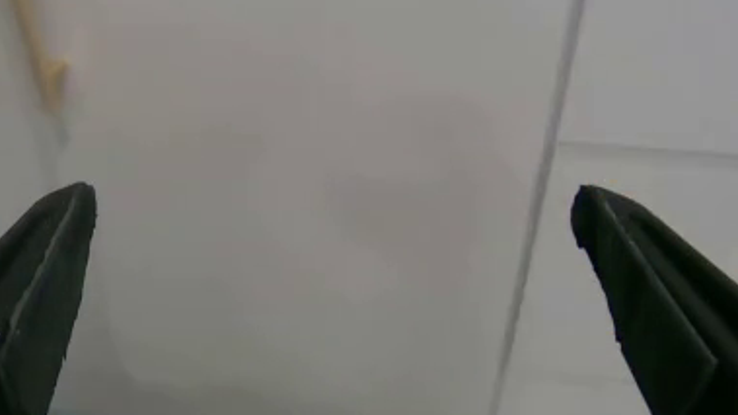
Give me the depth of the spot at (242,244). (in metres)
It's roughly 0.519 metres from the lens.
I'd like the distance from the camera to the spot at (82,375). (in metres)
Maybe 0.688 metres.
I'm trying to figure out if the spot at (711,37) or the spot at (520,178) is closer to the camera. Which?
The spot at (711,37), it seems.
Can you tell how far the spot at (185,160) is from the camera (metres)?
Roughly 0.479 metres.
What is the distance between the spot at (82,375) and the spot at (711,37), measured point to point (metres)?
The distance is about 0.666 metres.
